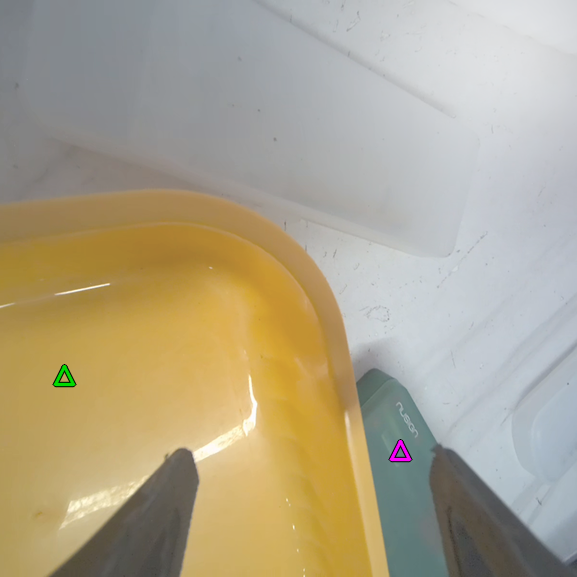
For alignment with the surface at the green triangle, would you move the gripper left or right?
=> Left.
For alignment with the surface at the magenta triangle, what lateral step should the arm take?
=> 4.6 cm right.
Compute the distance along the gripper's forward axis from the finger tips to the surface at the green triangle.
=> Roughly 4.2 cm.
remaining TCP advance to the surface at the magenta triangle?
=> Roughly 6.5 cm.
